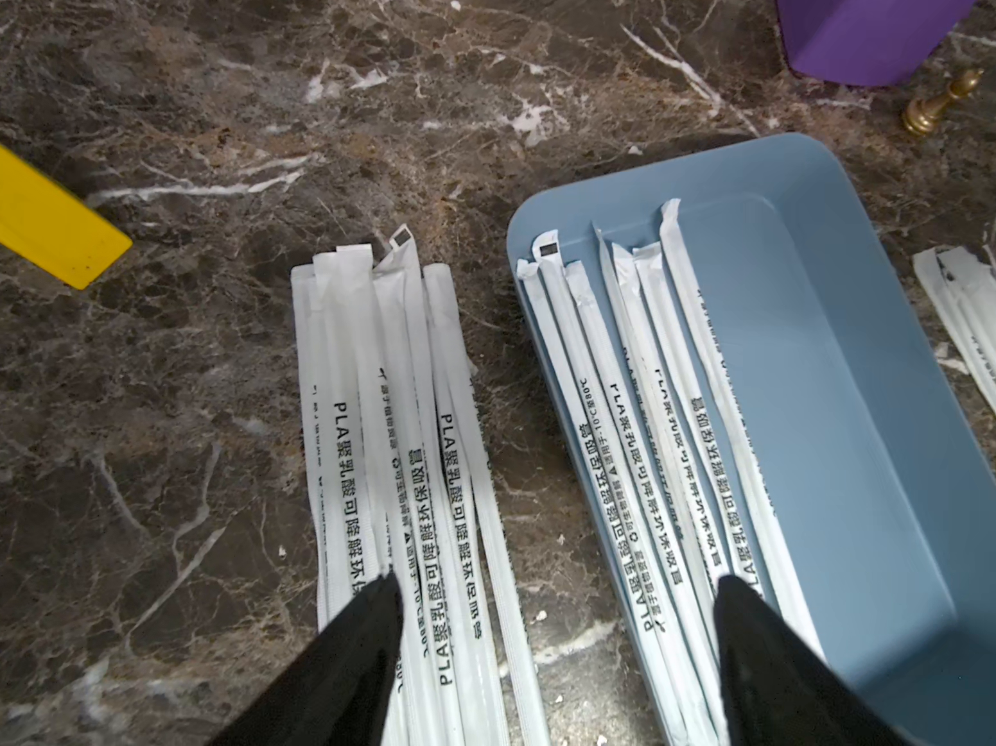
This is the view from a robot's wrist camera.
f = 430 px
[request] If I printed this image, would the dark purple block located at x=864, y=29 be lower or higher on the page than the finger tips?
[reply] Higher
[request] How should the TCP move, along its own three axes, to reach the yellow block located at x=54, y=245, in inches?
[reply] Left by 8.3 inches, up by 1.7 inches, forward by 4.8 inches
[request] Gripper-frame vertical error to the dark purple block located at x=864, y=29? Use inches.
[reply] Up by 5.3 inches
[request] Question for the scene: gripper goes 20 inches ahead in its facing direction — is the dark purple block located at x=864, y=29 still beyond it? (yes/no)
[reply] No
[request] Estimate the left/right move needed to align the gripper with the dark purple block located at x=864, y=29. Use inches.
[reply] Right by 7.7 inches
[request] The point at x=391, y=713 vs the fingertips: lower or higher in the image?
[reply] Lower
